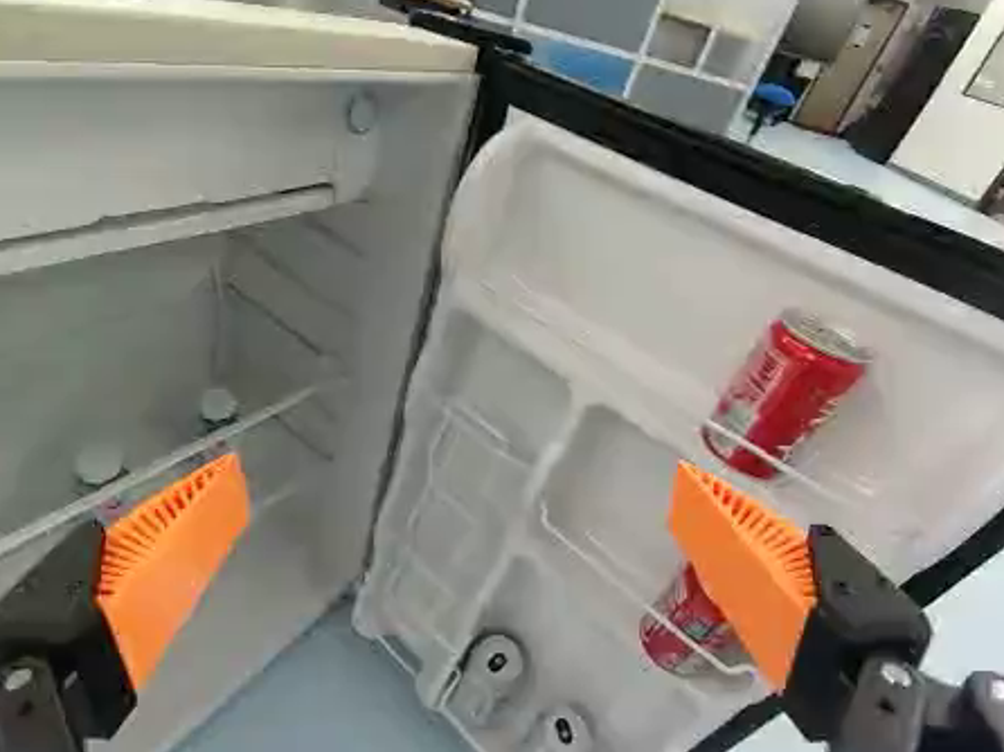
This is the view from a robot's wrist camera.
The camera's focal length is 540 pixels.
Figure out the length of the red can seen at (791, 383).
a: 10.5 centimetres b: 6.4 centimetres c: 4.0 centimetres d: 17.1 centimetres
a
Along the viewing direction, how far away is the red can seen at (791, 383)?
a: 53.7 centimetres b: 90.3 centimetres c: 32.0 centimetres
c
